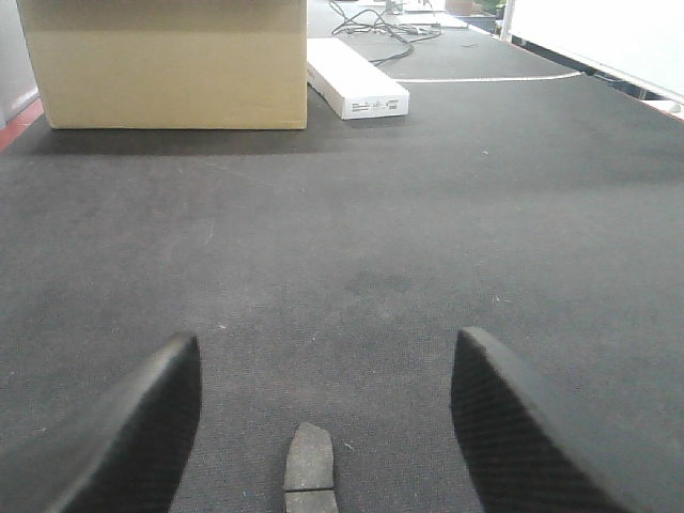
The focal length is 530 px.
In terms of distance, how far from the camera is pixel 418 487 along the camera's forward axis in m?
0.359

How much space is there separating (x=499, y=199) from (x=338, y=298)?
0.332m

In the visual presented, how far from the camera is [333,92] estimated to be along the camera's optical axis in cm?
107.3

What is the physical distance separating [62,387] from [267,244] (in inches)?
10.51

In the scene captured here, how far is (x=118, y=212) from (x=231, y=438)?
399 millimetres

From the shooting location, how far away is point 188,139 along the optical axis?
36.10 inches

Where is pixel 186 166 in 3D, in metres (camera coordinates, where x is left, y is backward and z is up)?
(0.224, -0.819, 0.104)

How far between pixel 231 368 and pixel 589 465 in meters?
0.405

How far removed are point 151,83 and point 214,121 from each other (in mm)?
120

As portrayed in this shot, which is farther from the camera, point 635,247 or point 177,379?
point 635,247

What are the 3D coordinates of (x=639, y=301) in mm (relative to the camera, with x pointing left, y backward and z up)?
(-313, -544, -70)

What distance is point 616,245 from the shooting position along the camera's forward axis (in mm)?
641

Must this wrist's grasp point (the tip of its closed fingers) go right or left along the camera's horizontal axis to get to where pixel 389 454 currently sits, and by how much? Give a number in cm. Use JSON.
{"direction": "right", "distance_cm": 4.1}

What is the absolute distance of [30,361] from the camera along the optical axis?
449 mm

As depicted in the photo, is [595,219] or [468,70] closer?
[595,219]

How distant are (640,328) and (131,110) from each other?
2.714ft

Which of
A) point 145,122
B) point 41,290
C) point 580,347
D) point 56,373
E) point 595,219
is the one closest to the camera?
point 56,373

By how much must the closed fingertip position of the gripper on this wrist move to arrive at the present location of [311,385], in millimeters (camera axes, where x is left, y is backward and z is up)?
(17, -314, -94)

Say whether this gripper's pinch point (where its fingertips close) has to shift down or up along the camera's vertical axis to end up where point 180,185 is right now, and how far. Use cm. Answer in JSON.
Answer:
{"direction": "up", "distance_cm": 9.9}

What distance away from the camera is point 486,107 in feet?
3.693

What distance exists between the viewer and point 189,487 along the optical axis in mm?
354

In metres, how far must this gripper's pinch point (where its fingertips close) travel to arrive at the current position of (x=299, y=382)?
0.330

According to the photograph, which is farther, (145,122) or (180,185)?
(145,122)

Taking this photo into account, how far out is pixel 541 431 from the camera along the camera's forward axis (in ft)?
0.261

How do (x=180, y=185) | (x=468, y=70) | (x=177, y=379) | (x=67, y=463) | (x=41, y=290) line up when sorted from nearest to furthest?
(x=67, y=463) → (x=177, y=379) → (x=41, y=290) → (x=180, y=185) → (x=468, y=70)

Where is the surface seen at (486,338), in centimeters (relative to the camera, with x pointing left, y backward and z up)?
(-3.2, -11.1, -2.2)

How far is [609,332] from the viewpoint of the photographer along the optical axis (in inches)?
19.68
